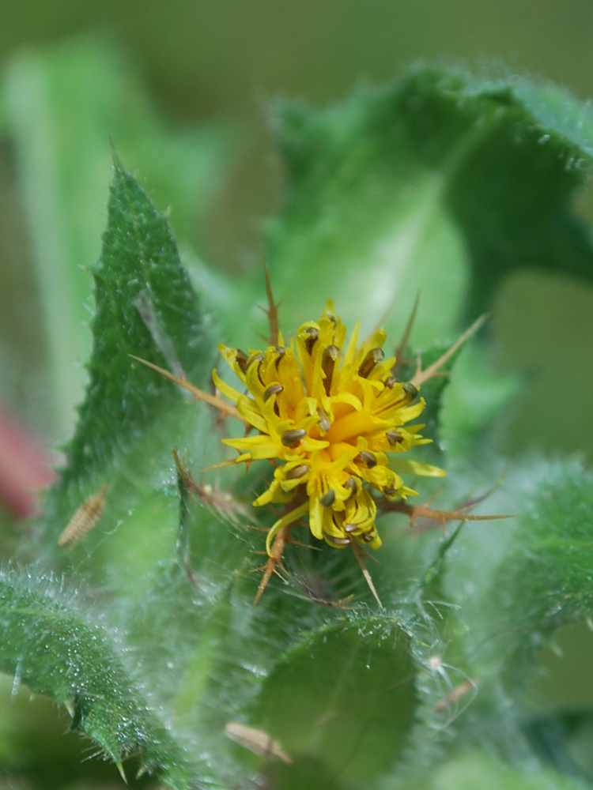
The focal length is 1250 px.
(1) What's the grasp width for the thistle flower @ (x=330, y=431)? Measure in cm.
Solution: 3.2 cm.
(2) For the log: distance between the thistle flower @ (x=330, y=431) and the anther @ (x=329, y=364)? Measure in cm.
Solution: 0.6 cm.
(3) What is the depth value of the hairy green leaf @ (x=119, y=332)? Measure in cm.
Solution: 12.0 cm.
